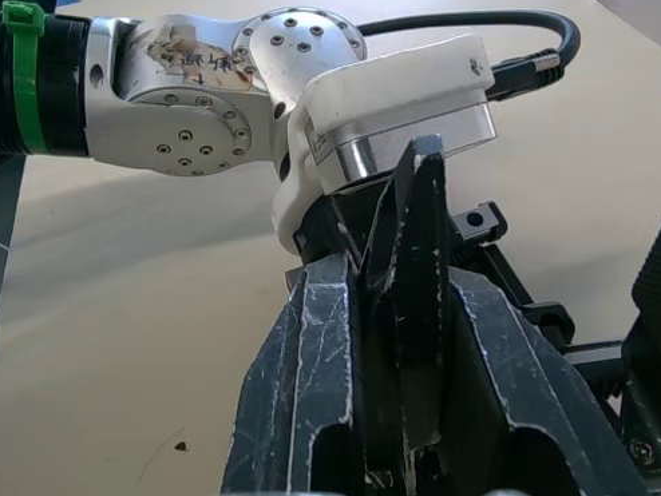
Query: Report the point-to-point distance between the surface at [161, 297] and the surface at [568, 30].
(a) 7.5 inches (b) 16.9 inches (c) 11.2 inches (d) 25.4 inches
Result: (a) 7.5 inches
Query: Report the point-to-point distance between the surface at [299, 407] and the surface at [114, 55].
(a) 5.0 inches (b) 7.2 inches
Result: (b) 7.2 inches
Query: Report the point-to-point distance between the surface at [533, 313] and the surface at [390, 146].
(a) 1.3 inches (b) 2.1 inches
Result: (b) 2.1 inches
